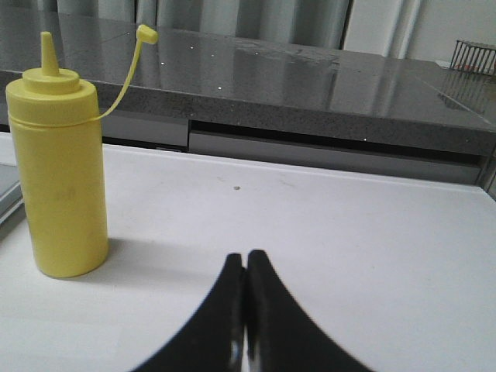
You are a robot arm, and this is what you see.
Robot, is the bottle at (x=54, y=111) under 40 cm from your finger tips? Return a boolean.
true
